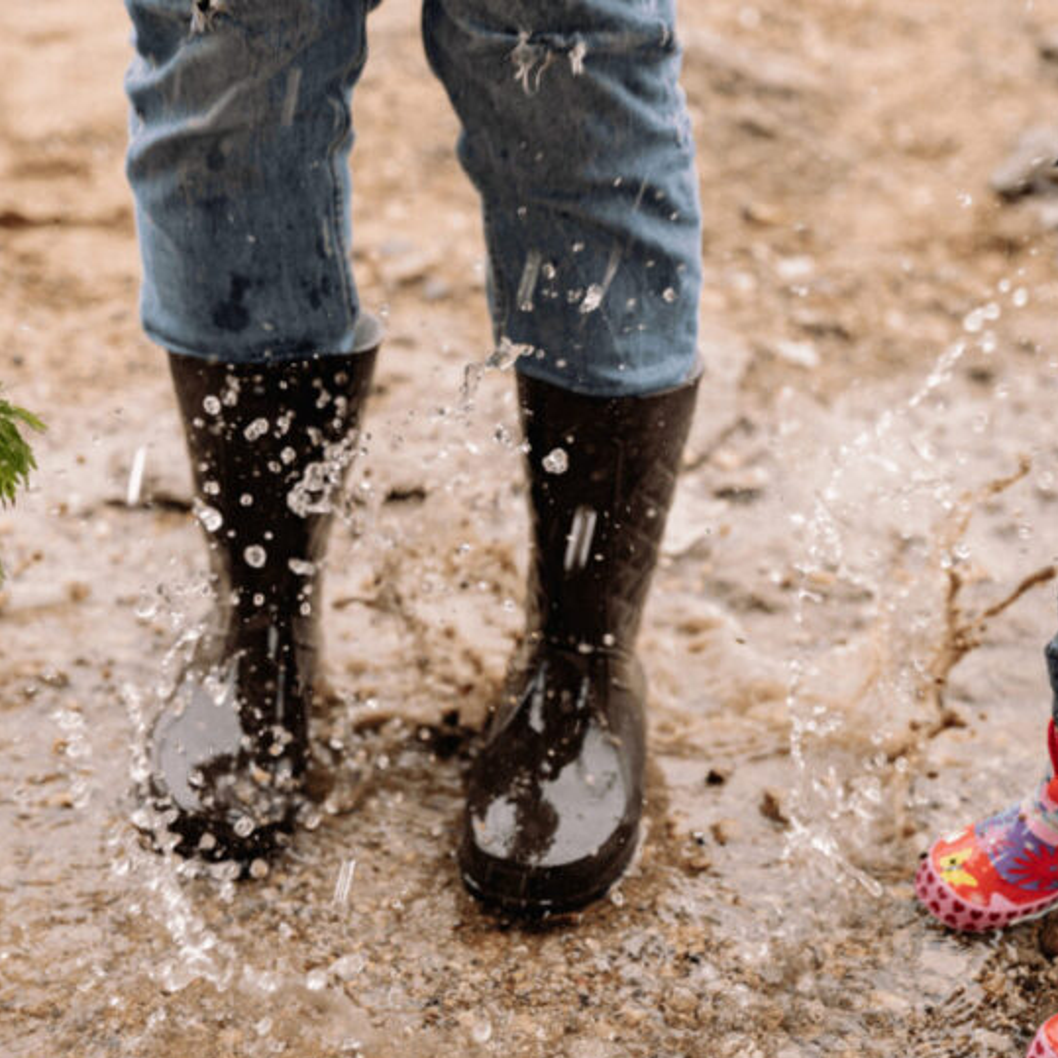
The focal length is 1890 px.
**Question:** Please determine whether the surface at (589, 273) is closer to the camera than the surface at (793, 517). Answer yes or no.
**Answer:** Yes

**Question:** Depth of the boot shaft at (271, 466) from the viewer (m)? Round it.
**Answer:** 1.2 m

**Question:** please estimate depth for the black rubber rain boot at (578, 654)
I need it in m. Round it.
**Answer:** 1.3 m

**Question:** I wonder if the surface at (644, 154) is further away from the camera than the surface at (8, 774). Answer yes or no.
**Answer:** No

**Question:** Kindly provide the distance between the surface at (589, 273) and the surface at (793, 517). I need it in m. Round it.
**Answer:** 0.6 m

